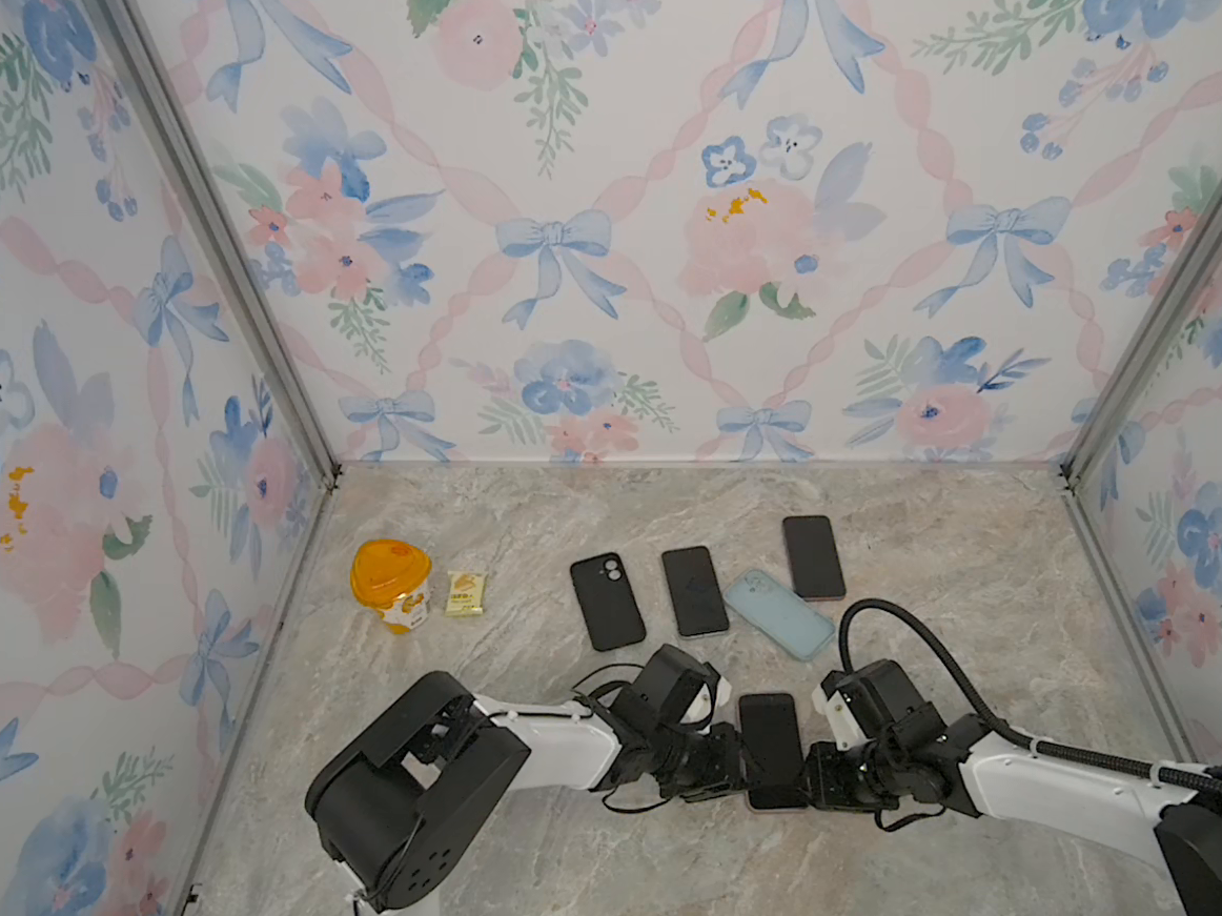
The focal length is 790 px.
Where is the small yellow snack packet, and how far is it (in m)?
(466, 589), 1.069 m
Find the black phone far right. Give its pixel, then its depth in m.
(816, 573), 1.097 m
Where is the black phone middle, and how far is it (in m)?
(697, 599), 1.091 m
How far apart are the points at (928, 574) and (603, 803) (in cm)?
58.3
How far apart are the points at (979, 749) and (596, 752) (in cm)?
31.8
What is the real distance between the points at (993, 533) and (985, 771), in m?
0.62
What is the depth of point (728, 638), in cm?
104.1
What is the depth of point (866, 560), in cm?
112.8
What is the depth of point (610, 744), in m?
0.67
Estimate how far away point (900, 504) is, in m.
1.19
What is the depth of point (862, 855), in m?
0.87
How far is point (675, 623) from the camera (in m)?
1.05
